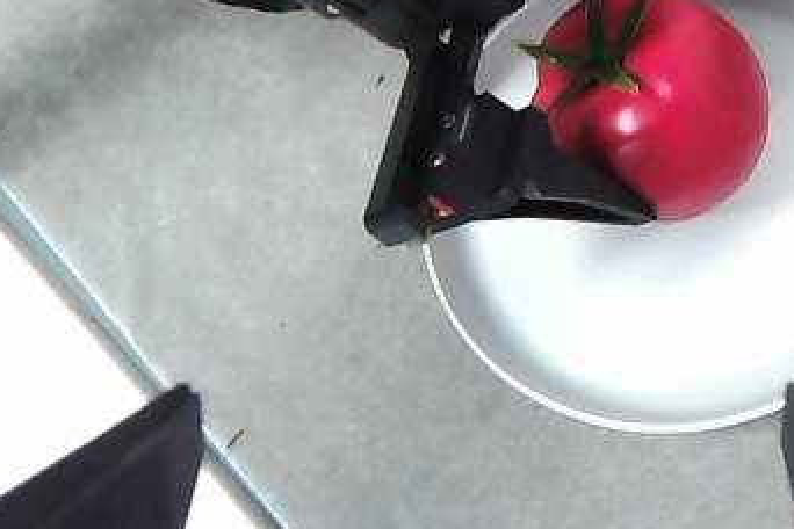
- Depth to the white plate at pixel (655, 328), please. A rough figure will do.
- About 36 cm
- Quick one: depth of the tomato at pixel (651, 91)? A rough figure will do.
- About 31 cm
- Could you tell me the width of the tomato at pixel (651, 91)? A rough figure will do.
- About 8 cm
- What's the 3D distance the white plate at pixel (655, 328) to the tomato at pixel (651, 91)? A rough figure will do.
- About 9 cm
